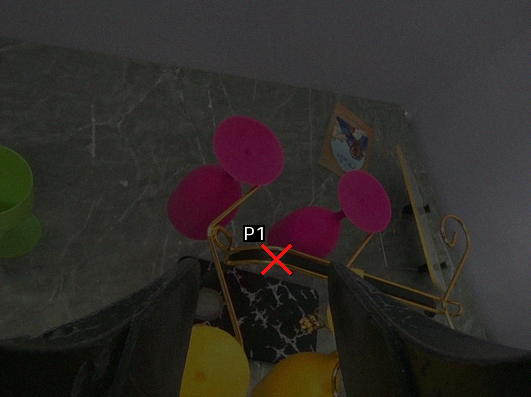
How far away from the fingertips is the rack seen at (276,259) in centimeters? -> ~19.0 centimetres.
